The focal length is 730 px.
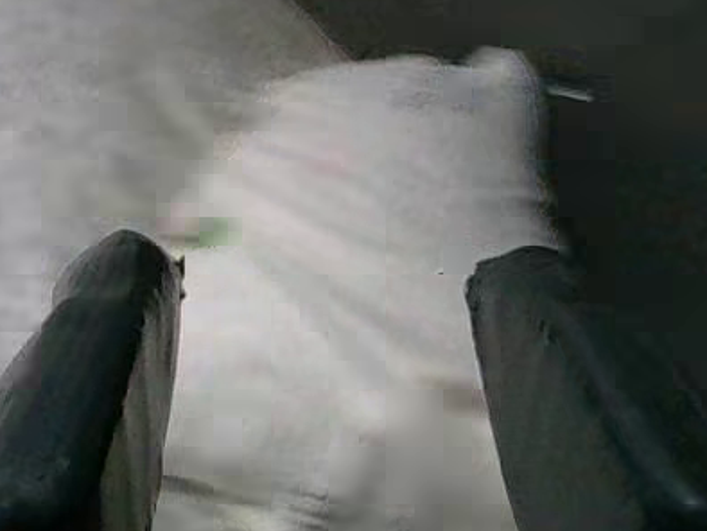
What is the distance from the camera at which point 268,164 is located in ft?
2.01

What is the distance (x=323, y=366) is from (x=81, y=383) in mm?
385

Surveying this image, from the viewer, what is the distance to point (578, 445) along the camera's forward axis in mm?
74

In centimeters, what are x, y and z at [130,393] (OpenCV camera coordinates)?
(-2.1, 1.2, 6.7)

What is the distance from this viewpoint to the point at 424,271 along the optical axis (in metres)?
0.50

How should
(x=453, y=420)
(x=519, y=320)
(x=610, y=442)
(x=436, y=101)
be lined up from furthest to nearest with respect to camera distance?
1. (x=436, y=101)
2. (x=453, y=420)
3. (x=519, y=320)
4. (x=610, y=442)

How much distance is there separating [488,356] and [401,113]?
587 millimetres

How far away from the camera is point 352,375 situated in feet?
1.44

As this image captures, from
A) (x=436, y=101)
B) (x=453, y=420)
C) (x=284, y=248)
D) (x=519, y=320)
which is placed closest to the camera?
(x=519, y=320)

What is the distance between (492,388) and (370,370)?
33.9 centimetres

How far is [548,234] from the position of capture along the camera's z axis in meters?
0.60

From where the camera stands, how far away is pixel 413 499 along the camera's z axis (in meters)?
0.43

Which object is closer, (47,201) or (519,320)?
(519,320)

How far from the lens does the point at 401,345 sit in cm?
44.7

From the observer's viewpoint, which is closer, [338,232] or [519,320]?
[519,320]

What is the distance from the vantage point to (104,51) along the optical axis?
3.265 ft

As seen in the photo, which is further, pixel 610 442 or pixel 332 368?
pixel 332 368

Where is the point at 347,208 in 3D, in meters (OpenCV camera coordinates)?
(-0.006, -0.042, 0.542)

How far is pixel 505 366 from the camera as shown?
0.318 ft

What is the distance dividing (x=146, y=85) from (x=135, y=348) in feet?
3.11

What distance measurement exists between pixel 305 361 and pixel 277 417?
3.8 cm

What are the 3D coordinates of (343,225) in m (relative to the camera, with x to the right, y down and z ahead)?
(-0.008, -0.029, 0.525)

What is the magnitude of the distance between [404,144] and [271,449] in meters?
0.29
